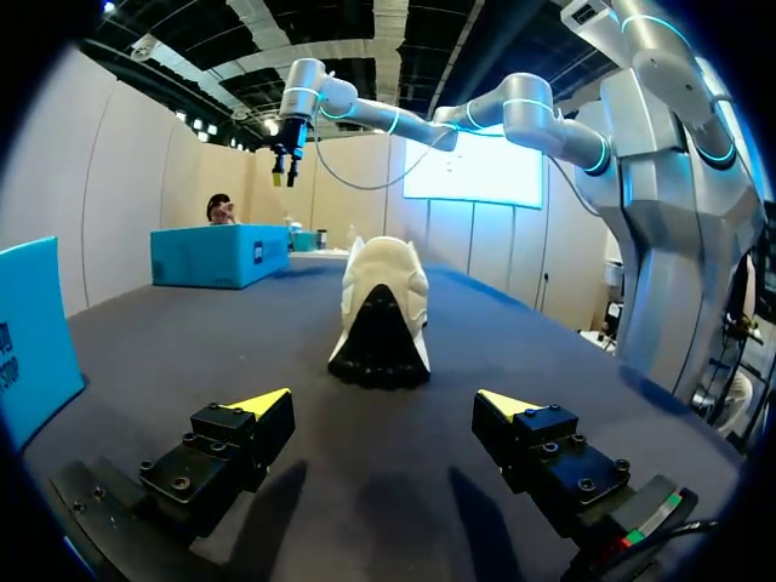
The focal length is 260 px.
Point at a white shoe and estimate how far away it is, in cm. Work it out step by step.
Position in the image: (381, 352)
Edge pixels: (379, 237), (379, 386)
Apparent span = 386 - 237 = 149 px
True span ~ 12.4 cm
Distance = focal length * true span / apparent span = 260 * 12.4 / 149 = 21.6 cm
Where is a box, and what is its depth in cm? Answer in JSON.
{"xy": [227, 255], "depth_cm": 46.7}
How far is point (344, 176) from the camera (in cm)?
233.6
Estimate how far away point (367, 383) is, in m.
0.211
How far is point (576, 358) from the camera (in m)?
0.265
